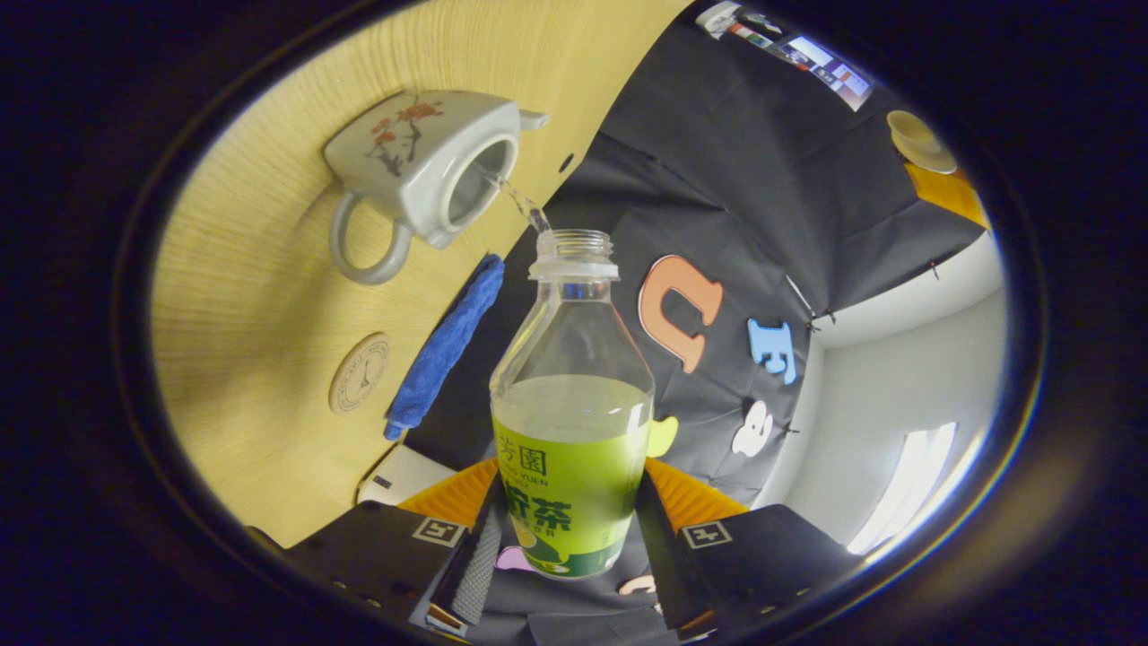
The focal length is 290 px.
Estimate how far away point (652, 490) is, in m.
0.103
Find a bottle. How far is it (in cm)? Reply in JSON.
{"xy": [571, 379], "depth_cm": 9.7}
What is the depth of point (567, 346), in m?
0.102
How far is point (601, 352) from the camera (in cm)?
10.3
